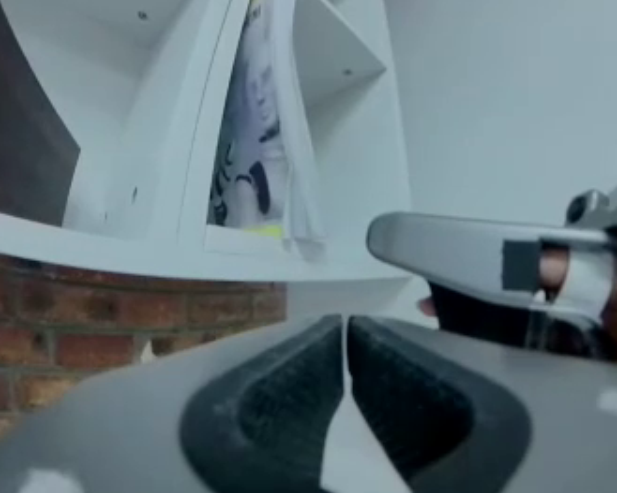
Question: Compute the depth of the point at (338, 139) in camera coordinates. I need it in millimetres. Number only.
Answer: 435

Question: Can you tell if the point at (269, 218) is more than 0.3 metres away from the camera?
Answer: nope

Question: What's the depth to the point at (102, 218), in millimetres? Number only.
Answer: 292

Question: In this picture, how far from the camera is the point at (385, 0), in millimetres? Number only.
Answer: 786

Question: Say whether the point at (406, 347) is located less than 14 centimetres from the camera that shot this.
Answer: yep

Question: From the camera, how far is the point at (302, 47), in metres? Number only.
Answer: 0.339

